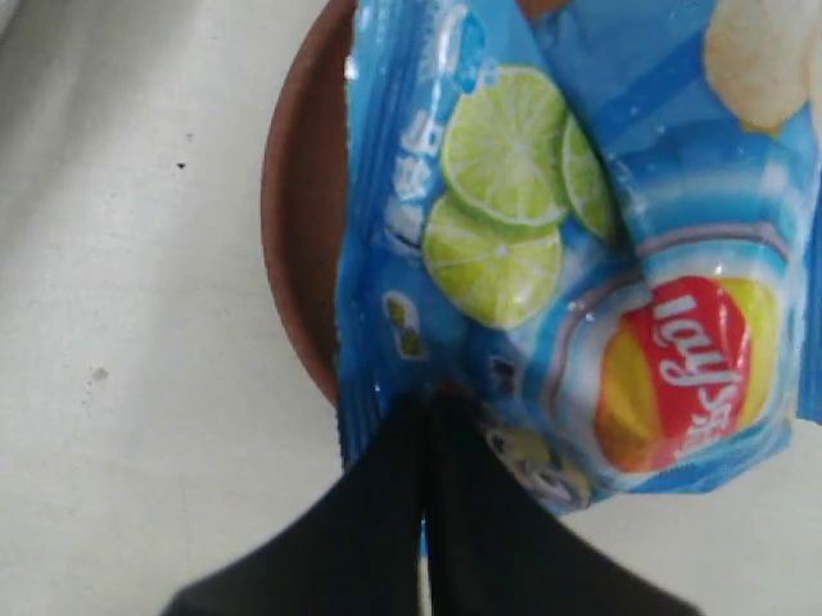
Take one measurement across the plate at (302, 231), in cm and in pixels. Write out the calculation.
Physical span ~ 7.4 cm
Opposite edges: (296, 354), (311, 27)
Span in pixels = sqrt((311 - 296)**2 + (354 - 27)**2) = 327 px
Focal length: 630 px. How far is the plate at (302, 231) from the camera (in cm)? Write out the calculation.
Depth = focal length * physical span / span in pixels = 630 * 7.4 / 327 = 14.3 cm
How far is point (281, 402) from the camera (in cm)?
16.8
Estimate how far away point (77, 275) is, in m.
0.150
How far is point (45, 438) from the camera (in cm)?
16.0
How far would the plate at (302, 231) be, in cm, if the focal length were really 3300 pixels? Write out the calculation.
Depth = focal length * physical span / span in pixels = 3300 * 7.4 / 327 = 74.7 cm
